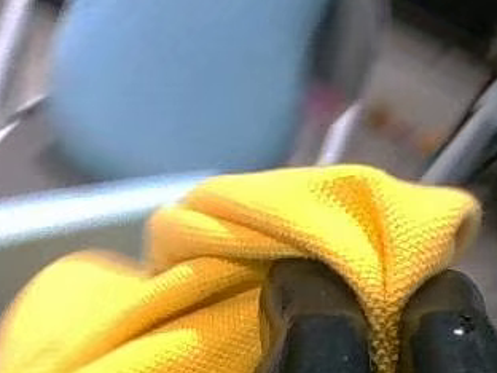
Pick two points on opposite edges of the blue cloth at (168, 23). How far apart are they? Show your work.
Actual size ~ 30.6 cm
Endpoints: (61, 23), (319, 23)
Size in the image = 319 - 61 = 258 px
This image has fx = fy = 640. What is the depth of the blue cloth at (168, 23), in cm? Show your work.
Depth = focal length * actual size / size in the image = 640 * 30.6 / 258 = 75.9 cm
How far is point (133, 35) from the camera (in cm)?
72.6
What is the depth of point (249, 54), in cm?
75.7
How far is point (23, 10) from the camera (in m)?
0.76
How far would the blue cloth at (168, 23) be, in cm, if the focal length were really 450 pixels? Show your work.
Depth = focal length * actual size / size in the image = 450 * 30.6 / 258 = 53.4 cm
